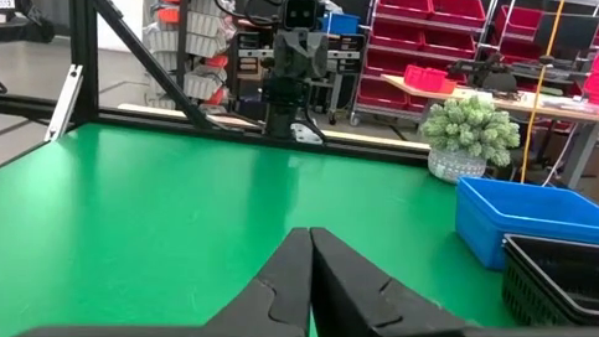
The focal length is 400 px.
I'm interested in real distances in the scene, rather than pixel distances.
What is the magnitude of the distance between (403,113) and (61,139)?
4200 mm

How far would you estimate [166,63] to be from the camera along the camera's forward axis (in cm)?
264.3

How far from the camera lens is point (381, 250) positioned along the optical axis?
454 millimetres

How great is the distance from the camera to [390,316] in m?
0.061

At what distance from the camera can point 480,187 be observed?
1.710 feet

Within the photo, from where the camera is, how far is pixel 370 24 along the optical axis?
13.279 ft

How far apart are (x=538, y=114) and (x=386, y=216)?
2.349 metres

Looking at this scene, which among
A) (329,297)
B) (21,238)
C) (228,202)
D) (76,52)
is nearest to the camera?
(329,297)

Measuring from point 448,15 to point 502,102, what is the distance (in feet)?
6.111

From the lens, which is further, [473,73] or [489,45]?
[489,45]

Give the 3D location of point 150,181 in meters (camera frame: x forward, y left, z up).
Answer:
(0.520, 0.198, -0.017)

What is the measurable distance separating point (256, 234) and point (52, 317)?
21.3 cm

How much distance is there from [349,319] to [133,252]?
0.348 meters

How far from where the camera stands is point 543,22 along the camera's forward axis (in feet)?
12.491

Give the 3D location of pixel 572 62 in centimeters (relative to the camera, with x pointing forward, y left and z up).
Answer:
(372.7, -237.8, 92.6)

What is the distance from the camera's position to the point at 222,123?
792mm

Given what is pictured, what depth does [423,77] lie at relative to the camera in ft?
8.256

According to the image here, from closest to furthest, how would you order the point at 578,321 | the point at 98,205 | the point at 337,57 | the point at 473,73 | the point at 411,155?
the point at 578,321, the point at 98,205, the point at 337,57, the point at 411,155, the point at 473,73

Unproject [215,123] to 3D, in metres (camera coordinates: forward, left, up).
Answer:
(0.737, 0.156, 0.083)

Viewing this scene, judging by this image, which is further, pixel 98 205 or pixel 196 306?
pixel 98 205

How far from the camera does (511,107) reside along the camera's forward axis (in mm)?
2432

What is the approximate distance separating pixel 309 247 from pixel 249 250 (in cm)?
32.9

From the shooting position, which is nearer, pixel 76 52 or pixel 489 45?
pixel 76 52
